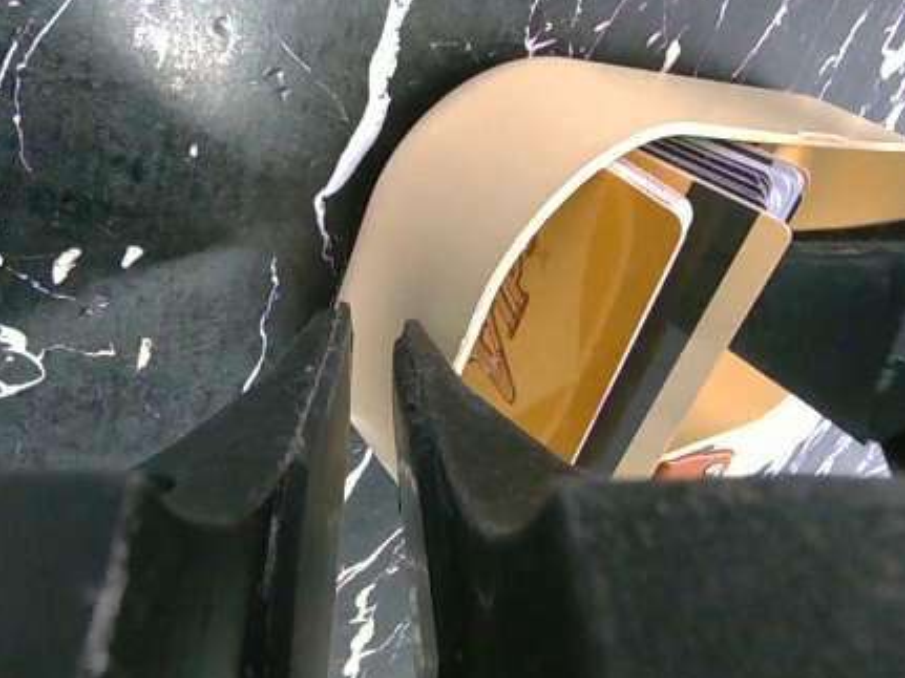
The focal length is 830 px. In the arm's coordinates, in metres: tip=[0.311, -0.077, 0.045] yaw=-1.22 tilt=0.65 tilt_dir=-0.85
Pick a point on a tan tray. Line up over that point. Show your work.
Tan tray: pixel (500, 154)
Where the gripper would land: (288, 245)
Offset right in the image ~ 0.026 m
Offset up in the image ~ 0.028 m
Image right, in the arm's axes = (cos(yaw), sin(yaw)) = (cos(-1.22), sin(-1.22)) = (0.344, -0.939)
Image up, in the arm's axes = (-sin(yaw), cos(yaw)) = (0.939, 0.344)
Move = offset right * image right + offset up * image up = 0.026 * (0.344, -0.939) + 0.028 * (0.939, 0.344) = (0.035, -0.015) m
Target = tip + move = (0.311, -0.077) + (0.035, -0.015) = (0.346, -0.092) m
Length of the move = sqrt(0.035**2 + (-0.015)**2) = 0.038 m
Lined up to begin with (within 0.02 m)? 0.038 >= 0.02, so no
